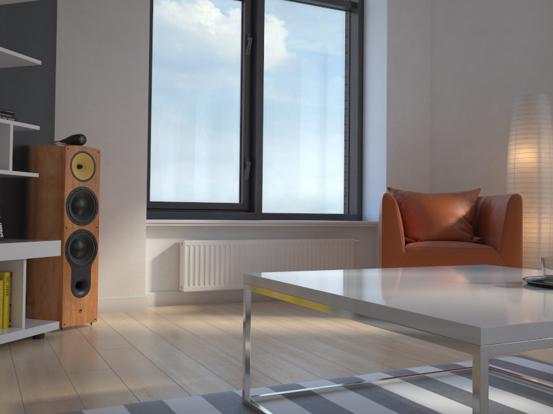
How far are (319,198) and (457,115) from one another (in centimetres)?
134

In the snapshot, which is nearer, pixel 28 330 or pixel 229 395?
pixel 229 395

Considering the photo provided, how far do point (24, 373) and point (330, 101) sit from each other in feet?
11.6

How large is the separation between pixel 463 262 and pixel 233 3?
270 centimetres

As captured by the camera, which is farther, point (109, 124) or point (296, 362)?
point (109, 124)

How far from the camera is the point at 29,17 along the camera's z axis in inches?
143

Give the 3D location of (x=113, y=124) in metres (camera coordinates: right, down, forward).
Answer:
(-1.06, -0.54, 4.03)

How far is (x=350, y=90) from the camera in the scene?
536 cm

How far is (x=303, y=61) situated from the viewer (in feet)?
17.0

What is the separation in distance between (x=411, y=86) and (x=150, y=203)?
2344 millimetres

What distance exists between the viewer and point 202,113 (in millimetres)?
4781

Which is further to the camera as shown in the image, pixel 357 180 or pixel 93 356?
pixel 357 180

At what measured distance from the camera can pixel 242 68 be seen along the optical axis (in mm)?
4919

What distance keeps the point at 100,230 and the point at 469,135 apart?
3.04m

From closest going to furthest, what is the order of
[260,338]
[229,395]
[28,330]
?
[229,395]
[28,330]
[260,338]

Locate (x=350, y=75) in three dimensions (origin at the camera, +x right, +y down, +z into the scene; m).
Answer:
(0.65, -1.16, 5.37)

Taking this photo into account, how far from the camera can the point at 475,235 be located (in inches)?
176

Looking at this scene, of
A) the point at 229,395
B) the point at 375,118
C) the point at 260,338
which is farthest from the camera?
the point at 375,118

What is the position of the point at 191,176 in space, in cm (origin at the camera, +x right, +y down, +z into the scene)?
(-65, -24, 474)

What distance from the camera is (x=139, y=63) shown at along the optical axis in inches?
161

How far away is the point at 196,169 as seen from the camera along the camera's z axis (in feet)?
15.6

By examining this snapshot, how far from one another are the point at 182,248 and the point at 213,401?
2295 mm

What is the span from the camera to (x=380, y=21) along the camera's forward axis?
5.07 meters
